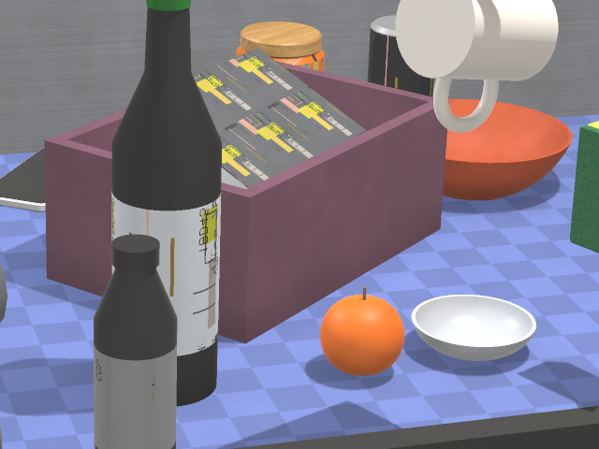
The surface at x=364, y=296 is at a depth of 1.36 m.
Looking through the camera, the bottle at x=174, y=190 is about 1.25 m away.
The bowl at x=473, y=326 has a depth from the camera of 1.45 m.
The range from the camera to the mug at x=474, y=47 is 1.15 m.
